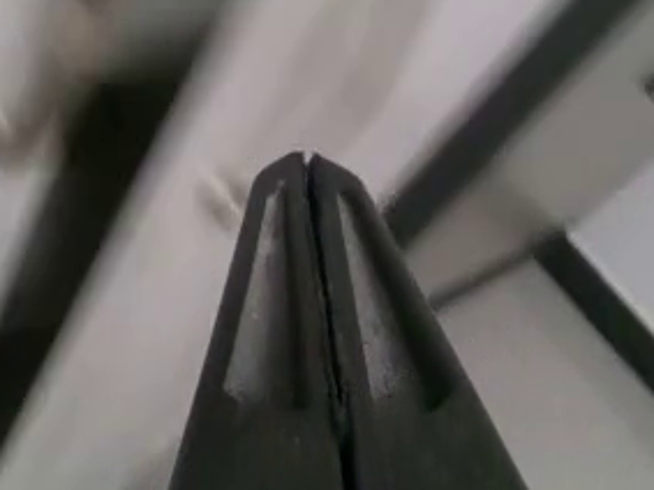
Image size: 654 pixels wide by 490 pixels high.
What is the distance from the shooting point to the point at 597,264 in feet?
4.156

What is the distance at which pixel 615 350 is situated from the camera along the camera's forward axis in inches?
50.92

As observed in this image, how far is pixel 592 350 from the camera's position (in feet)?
4.219

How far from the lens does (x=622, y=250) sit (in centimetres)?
123.3

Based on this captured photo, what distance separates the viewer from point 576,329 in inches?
51.14

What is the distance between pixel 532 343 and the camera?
49.33 inches

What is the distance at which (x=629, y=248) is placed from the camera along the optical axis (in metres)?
1.223
